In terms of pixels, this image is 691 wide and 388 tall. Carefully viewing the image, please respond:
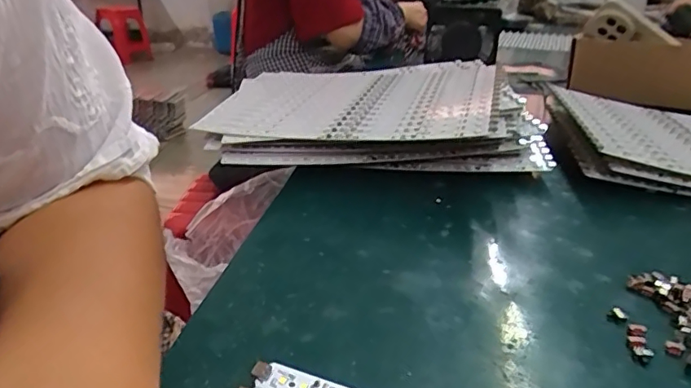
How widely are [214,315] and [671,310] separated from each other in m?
0.270

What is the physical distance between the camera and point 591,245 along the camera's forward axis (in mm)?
398

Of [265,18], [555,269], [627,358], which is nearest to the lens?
[627,358]

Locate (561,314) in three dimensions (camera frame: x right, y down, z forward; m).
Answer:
(0.128, 0.072, 0.320)

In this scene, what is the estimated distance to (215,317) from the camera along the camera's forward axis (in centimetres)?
30.9

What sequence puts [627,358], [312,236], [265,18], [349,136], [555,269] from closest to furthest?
[627,358], [555,269], [312,236], [349,136], [265,18]

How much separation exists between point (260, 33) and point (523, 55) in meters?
0.633

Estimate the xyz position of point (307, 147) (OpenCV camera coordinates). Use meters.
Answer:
(-0.036, -0.045, 0.511)

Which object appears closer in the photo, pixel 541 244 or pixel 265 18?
pixel 541 244

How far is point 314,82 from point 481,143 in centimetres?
28.6

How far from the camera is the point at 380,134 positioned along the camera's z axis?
477mm

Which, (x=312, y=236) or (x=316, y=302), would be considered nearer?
(x=316, y=302)

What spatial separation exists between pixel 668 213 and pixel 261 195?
48.0 centimetres

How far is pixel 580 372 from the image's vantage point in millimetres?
276

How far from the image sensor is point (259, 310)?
1.041ft

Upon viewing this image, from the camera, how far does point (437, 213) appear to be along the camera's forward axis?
0.445 m

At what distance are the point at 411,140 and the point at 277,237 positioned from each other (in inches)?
5.94

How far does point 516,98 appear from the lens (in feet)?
1.724

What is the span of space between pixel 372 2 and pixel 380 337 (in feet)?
3.248

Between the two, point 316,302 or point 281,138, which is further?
point 281,138

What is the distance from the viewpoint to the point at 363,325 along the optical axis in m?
0.309

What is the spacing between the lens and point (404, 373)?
274 millimetres

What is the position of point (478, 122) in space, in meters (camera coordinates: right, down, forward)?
(0.115, -0.061, 0.462)
